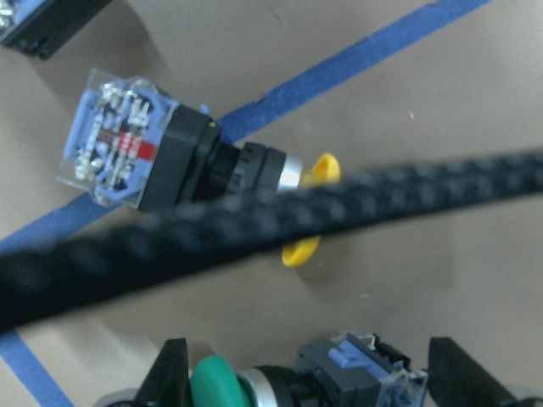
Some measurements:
**Question:** Which way could the yellow button @ (x=161, y=161) slide in the image and risk hitting the green button @ (x=254, y=386), left or right?
**Answer:** Right.

**Question:** For a vector drawn from the yellow button @ (x=161, y=161) to the green button @ (x=254, y=386) in image coordinates, does its horizontal component point left or right?
**Answer:** Right.

**Question:** If the items were listed from top to bottom as they appear in the image, would the green button @ (x=254, y=386) come before the yellow button @ (x=161, y=161)?
**Answer:** No.

